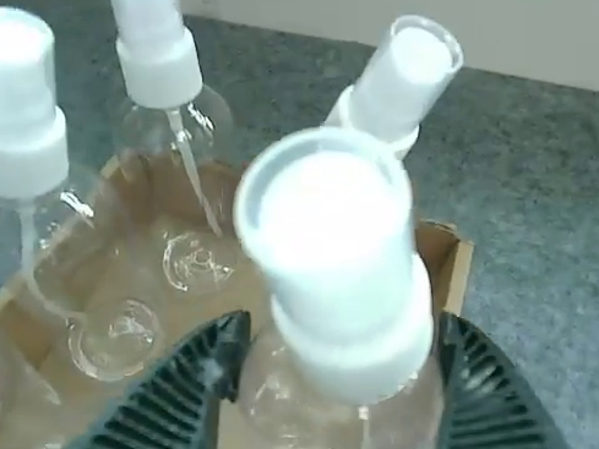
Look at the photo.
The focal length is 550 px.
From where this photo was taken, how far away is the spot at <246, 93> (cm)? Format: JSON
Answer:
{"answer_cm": 32.8}
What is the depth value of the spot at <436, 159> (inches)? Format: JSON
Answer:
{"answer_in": 11.7}
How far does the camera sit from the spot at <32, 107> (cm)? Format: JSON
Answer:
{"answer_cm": 12.4}
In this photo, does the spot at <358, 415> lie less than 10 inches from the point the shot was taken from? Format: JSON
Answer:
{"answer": true}
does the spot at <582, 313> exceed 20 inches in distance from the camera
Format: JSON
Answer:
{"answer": false}
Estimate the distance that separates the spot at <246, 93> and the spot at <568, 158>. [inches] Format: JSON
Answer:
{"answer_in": 7.3}
